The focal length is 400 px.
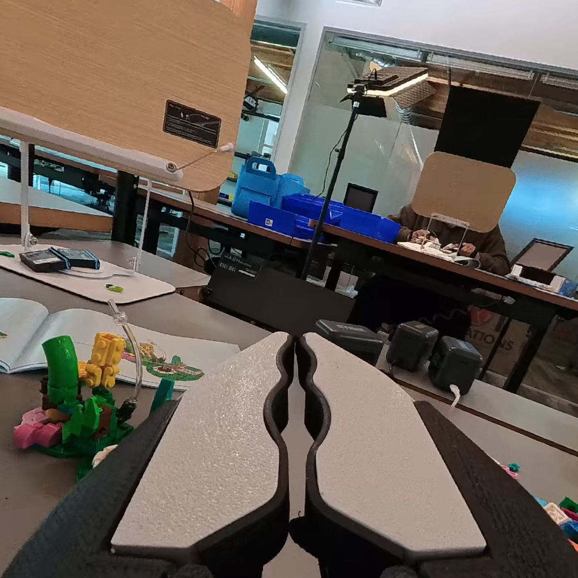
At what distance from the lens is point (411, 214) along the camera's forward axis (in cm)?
222.3

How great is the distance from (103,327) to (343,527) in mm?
366

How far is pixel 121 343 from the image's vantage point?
0.792 feet

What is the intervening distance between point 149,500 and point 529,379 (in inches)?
165.29

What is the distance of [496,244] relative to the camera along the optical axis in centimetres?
226.9

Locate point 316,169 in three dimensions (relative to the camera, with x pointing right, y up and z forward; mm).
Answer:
(286, 1097, 4179)

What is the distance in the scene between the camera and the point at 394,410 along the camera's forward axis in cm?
8.9

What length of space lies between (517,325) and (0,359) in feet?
12.748

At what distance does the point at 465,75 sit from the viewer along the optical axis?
3.749m

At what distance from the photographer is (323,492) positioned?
6.7 cm

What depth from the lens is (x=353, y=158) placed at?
3984 millimetres

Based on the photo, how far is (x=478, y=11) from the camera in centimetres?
354.1

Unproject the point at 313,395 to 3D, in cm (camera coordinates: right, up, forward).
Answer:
(0.7, -2.8, 9.6)

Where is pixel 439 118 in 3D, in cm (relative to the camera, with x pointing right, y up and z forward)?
(134.3, 142.7, 380.6)

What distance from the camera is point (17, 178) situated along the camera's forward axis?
296.8cm
